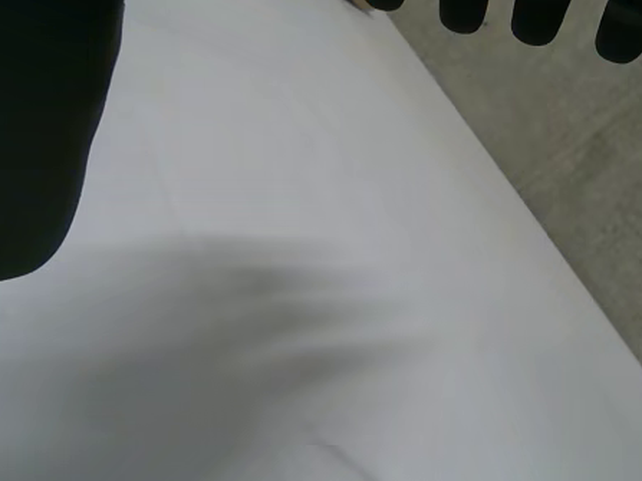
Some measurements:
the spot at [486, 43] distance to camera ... 29.5in
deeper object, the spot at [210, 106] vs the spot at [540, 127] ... the spot at [540, 127]
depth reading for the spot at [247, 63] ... 15.6in
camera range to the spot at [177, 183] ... 10.6in
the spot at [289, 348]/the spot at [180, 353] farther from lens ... the spot at [289, 348]
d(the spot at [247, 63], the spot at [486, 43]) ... 18.5in
